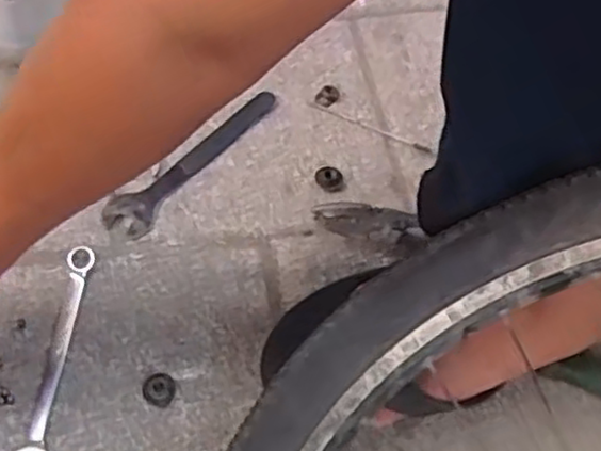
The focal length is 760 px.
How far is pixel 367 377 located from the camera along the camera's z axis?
1.495 feet

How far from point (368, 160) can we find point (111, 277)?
248 mm

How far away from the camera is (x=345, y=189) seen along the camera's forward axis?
2.155ft

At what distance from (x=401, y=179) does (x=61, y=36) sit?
16.52 inches

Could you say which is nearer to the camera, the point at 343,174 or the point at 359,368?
the point at 359,368

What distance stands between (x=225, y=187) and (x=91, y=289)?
145mm

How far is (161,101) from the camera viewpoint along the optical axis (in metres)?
0.327

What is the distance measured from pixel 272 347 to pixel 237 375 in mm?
34

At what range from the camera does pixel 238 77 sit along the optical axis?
12.88 inches

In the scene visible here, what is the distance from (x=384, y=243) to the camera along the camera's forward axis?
0.618 m

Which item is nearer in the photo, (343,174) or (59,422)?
(59,422)

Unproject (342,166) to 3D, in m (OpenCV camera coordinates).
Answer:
(0.036, -0.051, 0.672)

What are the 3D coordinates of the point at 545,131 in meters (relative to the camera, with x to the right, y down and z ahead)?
(0.137, -0.053, 0.454)

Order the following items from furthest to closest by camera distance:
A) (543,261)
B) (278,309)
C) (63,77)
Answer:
(278,309)
(543,261)
(63,77)

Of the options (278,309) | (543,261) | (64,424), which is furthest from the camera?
(278,309)

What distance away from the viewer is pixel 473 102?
0.459 metres

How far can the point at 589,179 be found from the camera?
1.461 ft

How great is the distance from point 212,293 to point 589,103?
0.299 meters

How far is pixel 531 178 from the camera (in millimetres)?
463

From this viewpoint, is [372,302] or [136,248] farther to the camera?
[136,248]

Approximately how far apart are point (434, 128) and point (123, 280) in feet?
1.026

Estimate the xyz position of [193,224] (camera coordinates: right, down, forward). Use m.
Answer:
(-0.090, -0.001, 0.627)

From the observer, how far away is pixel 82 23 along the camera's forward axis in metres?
0.292
